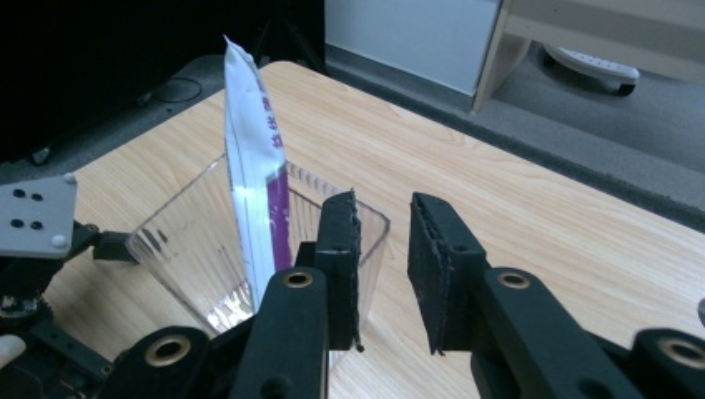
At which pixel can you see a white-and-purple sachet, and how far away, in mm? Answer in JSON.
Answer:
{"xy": [253, 192], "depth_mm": 203}

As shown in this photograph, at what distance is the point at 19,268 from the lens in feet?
0.604

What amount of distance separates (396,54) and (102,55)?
1.086 meters

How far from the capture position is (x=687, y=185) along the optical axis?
115.9 centimetres

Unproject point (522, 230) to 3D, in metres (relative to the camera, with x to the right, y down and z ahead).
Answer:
(0.153, 0.028, 0.323)

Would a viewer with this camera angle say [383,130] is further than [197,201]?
Yes

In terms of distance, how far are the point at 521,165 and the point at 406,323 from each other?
215 mm

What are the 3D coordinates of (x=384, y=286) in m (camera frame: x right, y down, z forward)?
(0.026, 0.069, 0.285)

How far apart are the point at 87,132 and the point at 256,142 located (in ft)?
5.137

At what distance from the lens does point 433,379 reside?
9.45 inches

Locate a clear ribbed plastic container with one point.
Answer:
(187, 250)

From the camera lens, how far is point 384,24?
1.431 m

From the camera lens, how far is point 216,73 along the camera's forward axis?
1.670 metres

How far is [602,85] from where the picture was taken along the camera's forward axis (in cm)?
155.7

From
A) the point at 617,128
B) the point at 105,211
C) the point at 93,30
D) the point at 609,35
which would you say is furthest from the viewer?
the point at 617,128

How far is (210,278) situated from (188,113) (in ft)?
0.869

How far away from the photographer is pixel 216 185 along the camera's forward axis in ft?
0.717

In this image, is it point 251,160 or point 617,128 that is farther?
point 617,128

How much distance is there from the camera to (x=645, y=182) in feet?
3.845
